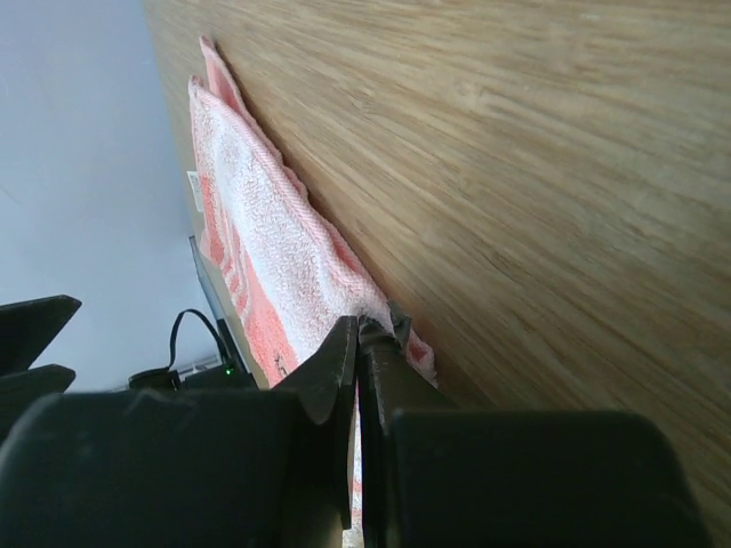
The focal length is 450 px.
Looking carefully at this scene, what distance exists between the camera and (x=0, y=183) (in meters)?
0.583

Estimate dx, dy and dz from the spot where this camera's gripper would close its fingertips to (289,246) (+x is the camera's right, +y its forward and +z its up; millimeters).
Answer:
(-28, 28, 29)

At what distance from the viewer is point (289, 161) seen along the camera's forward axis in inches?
7.45

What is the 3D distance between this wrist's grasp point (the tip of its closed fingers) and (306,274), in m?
0.033

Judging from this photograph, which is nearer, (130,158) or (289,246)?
(289,246)

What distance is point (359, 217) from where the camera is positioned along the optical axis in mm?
143

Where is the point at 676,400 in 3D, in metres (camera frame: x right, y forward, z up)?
(0.045, 0.064, -0.018)

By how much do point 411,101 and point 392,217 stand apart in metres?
0.033

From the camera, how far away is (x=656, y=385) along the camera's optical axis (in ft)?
0.217

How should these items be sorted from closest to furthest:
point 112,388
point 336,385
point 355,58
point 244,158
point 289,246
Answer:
point 336,385
point 355,58
point 289,246
point 244,158
point 112,388

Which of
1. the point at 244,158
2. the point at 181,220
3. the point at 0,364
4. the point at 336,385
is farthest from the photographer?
the point at 181,220

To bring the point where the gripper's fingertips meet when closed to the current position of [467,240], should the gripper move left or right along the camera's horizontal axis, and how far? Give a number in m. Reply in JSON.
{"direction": "right", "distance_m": 0.025}

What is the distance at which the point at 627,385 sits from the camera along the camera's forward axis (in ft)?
0.232

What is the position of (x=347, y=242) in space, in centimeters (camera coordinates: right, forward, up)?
(-0.7, 15.6, 1.1)

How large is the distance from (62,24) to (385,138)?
0.610 m

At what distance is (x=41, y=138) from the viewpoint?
578 millimetres

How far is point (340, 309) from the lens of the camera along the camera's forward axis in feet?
0.494

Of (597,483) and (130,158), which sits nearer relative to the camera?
(597,483)

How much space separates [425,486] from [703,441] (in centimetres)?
5.4

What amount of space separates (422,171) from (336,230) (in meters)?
0.060

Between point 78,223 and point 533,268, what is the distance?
73.7cm

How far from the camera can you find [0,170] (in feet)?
1.889

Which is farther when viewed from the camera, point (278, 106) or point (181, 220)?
point (181, 220)

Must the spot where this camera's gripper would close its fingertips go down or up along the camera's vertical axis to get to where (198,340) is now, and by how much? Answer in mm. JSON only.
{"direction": "down", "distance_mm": 113}

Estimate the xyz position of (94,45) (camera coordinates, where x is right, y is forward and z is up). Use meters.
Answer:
(-0.341, 0.552, 0.285)

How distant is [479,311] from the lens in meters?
0.100

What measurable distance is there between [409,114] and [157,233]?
28.02 inches
